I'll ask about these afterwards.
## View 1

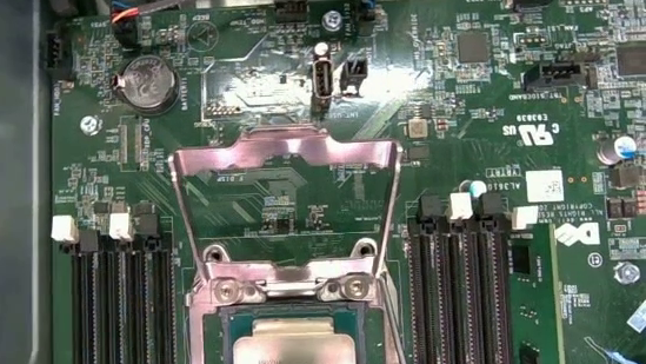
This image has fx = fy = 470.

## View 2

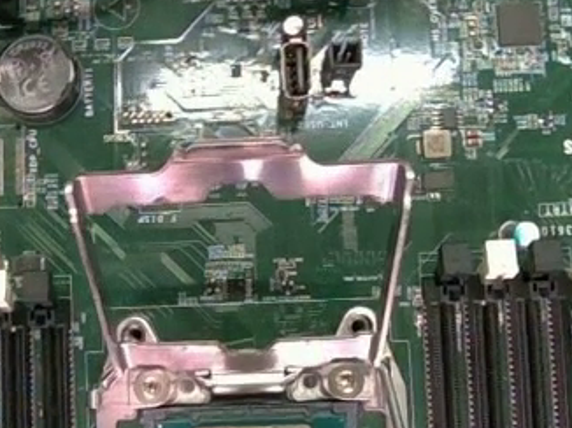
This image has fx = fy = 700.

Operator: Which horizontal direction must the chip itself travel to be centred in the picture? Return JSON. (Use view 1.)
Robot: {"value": "left"}
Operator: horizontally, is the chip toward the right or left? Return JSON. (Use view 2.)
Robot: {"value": "right"}
